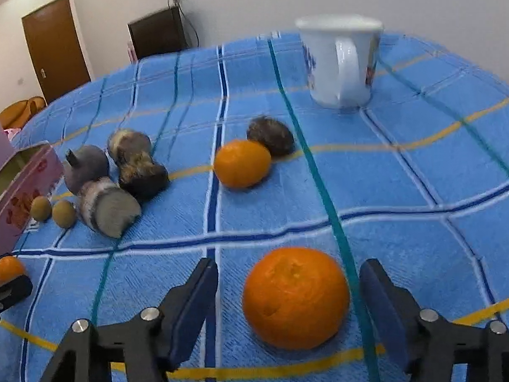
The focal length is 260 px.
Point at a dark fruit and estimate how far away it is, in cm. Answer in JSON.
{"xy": [264, 130], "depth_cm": 20.2}
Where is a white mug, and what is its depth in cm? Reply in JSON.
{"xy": [339, 45], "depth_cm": 21.4}
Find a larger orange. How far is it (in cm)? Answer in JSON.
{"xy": [295, 295], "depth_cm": 9.3}
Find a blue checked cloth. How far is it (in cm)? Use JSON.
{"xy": [453, 227], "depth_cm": 14.1}
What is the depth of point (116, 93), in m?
0.339
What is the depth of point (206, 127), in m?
0.263
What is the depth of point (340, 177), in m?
0.183
